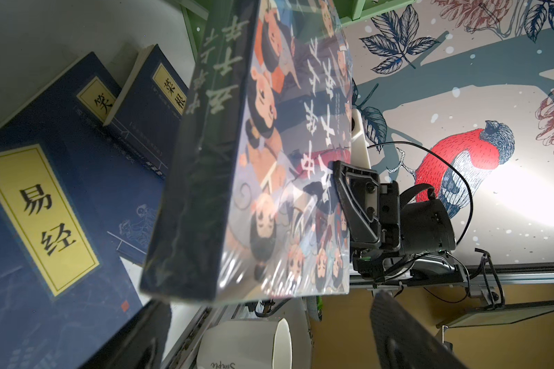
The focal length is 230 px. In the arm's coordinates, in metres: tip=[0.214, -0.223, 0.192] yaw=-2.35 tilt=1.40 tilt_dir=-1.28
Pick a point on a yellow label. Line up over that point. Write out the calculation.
Yellow label: pixel (17, 171)
Going straight down, the gripper lands at: (21, 315)
Gap right in the picture ≈ -0.039 m
Gap up in the picture ≈ 0.071 m
Picture right, in the arm's axes = (cos(yaw), sin(yaw)) = (cos(-2.35), sin(-2.35)) = (-0.703, -0.711)
Picture up, in the arm's axes = (-sin(yaw), cos(yaw)) = (0.711, -0.703)
Move = gap right × picture right + gap up × picture up = -0.039 × (-0.703, -0.711) + 0.071 × (0.711, -0.703) = (0.078, -0.022) m
Target = tip + move = (0.214, -0.223) + (0.078, -0.022) = (0.292, -0.245) m
Length of the move = √(0.078² + (-0.022)²) = 0.081 m
Lined up to begin with (within 0.02 m)? 0.081 ≥ 0.02, so no
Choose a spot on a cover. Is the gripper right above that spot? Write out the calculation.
Cover: pixel (251, 237)
Going straight down, the gripper lands at: (21, 315)
Gap right in the picture ≈ -0.030 m (as if seen from straight overhead; perspective puts the point's pixel right of the landing spot)
Gap up in the picture ≈ 0.016 m
Picture right, in the arm's axes = (cos(yaw), sin(yaw)) = (cos(-2.35), sin(-2.35)) = (-0.703, -0.711)
Picture up, in the arm's axes = (-sin(yaw), cos(yaw)) = (0.711, -0.703)
Move = gap right × picture right + gap up × picture up = -0.030 × (-0.703, -0.711) + 0.016 × (0.711, -0.703) = (0.032, 0.010) m
Target = tip + move = (0.214, -0.223) + (0.032, 0.010) = (0.246, -0.213) m
Length of the move = √(0.032² + 0.010²) = 0.034 m
Lined up (within 0.02 m)? 0.034 ≥ 0.02, so no
